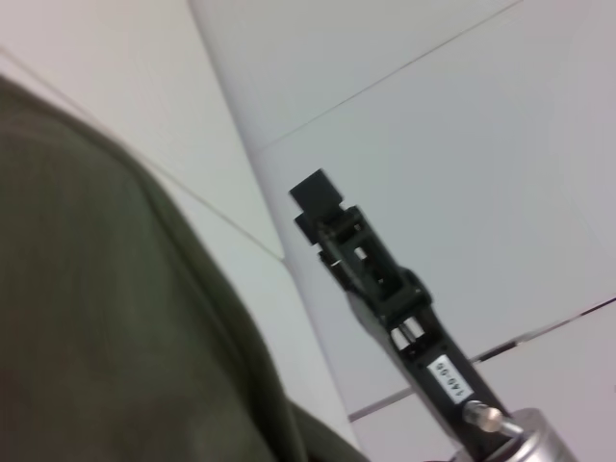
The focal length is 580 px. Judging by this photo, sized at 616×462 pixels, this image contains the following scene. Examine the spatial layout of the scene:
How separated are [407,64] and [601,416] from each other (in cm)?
45.8

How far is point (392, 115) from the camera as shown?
2.424 feet

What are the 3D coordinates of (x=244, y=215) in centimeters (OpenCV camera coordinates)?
(-6.2, -2.2, 64.3)

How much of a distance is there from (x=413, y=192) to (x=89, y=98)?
0.407 meters

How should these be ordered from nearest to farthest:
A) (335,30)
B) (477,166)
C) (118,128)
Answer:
(118,128)
(477,166)
(335,30)

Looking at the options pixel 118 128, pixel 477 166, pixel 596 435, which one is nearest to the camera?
pixel 118 128

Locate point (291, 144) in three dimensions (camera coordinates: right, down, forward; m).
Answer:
(-0.014, -0.121, 0.784)

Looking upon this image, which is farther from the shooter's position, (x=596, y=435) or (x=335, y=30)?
(x=335, y=30)

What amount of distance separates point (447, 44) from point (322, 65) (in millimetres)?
165

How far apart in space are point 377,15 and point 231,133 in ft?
0.822

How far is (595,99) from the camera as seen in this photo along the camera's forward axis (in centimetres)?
64.9

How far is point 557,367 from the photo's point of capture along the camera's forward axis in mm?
590

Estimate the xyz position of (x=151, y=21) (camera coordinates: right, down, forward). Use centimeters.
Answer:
(-16.6, -23.8, 65.8)

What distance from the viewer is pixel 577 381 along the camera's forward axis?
1.905 feet

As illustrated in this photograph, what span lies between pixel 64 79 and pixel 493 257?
1.519ft

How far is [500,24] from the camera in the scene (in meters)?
0.717

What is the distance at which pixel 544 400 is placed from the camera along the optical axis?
0.587 m

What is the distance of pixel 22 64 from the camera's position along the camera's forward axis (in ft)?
1.117

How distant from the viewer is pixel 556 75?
0.673 meters

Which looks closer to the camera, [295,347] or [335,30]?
[295,347]

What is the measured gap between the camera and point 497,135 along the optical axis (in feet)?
2.230

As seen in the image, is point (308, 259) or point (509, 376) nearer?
point (509, 376)

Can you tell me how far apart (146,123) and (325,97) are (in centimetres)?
34.8
